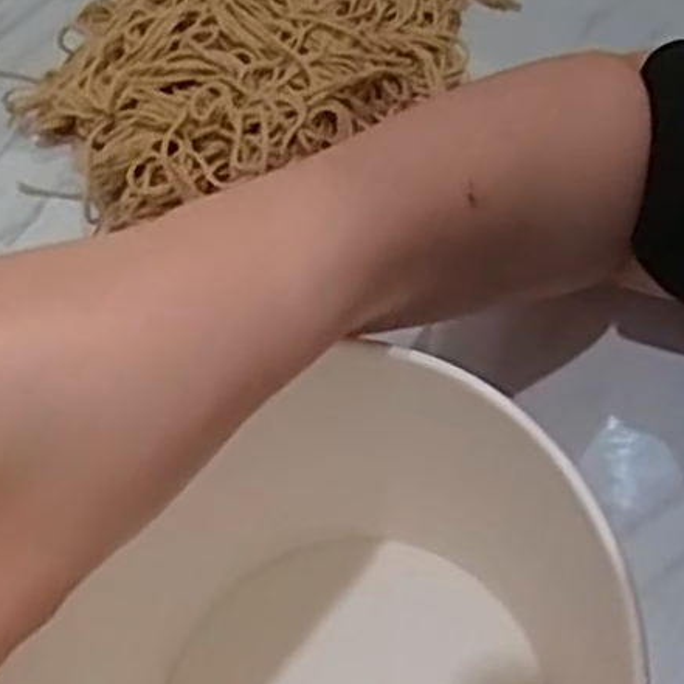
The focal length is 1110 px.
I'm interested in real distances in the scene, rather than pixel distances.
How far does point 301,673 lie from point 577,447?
12.7cm

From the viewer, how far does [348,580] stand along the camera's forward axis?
1.330 ft

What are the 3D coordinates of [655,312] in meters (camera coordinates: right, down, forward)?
(0.123, -0.011, 0.429)

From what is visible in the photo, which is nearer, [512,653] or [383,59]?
[512,653]

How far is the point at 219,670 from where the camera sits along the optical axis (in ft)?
1.31

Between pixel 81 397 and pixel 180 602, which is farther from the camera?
pixel 180 602

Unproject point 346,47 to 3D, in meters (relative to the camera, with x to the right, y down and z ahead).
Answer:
(0.002, -0.124, 0.457)

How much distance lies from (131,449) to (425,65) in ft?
1.00

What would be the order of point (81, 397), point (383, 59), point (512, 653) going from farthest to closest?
point (383, 59) → point (512, 653) → point (81, 397)

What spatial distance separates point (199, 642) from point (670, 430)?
185 mm

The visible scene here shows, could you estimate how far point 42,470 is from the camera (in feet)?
0.70

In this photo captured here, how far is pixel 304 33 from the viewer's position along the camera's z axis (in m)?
0.46

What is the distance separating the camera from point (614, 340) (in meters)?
0.44

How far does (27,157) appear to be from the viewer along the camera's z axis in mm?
514

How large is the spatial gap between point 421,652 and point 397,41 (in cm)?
25.0

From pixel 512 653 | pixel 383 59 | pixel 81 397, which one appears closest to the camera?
pixel 81 397

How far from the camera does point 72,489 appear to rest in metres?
0.22

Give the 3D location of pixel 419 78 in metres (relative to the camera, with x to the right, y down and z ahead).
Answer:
(0.034, -0.116, 0.475)

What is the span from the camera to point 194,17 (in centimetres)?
47.1

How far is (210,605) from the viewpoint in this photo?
1.324ft

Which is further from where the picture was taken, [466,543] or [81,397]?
[466,543]

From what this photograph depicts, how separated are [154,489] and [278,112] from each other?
24.1cm

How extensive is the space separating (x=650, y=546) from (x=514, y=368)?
0.09 m
